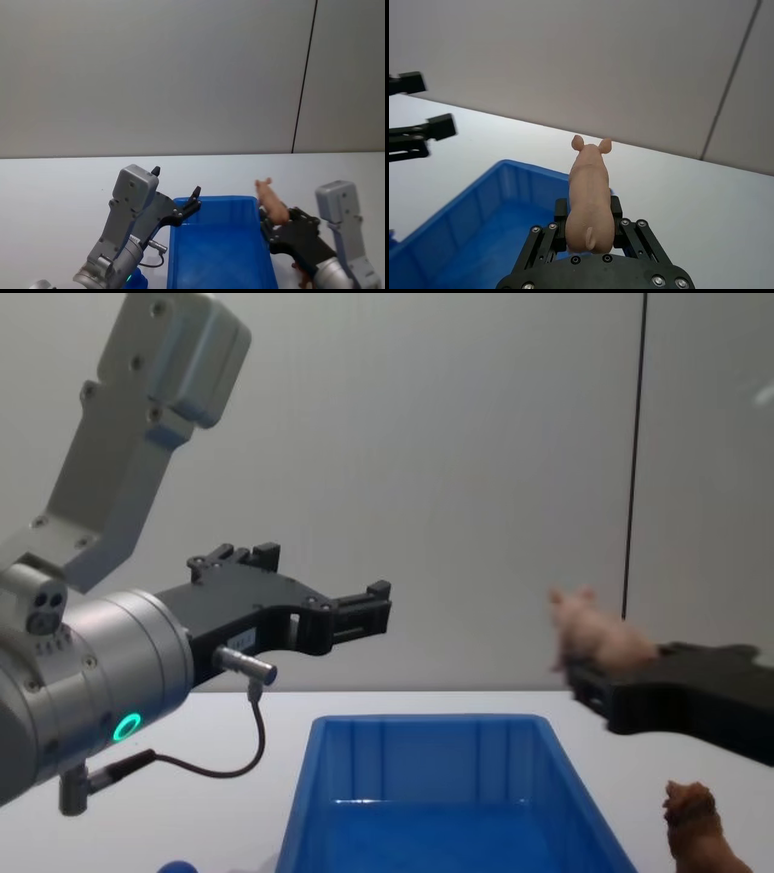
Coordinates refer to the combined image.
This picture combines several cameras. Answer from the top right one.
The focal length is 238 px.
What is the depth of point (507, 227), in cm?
34.1
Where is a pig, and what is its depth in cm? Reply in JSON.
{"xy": [589, 198], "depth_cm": 14.3}
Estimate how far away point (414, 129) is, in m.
0.18
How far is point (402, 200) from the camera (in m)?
0.38
